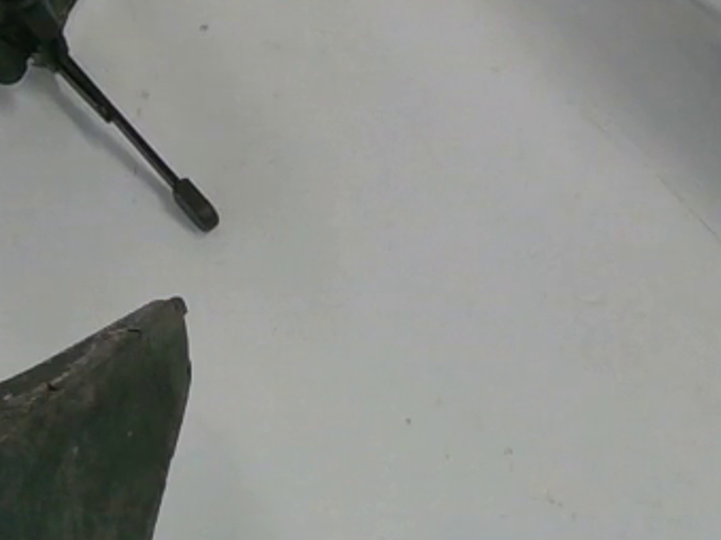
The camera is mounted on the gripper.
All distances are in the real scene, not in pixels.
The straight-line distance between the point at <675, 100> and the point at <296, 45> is 182mm.
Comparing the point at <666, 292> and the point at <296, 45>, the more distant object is the point at <296, 45>.
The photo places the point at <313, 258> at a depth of 378mm.
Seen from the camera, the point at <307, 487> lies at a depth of 331mm.
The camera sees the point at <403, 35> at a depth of 438mm.
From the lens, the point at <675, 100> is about 416mm away.
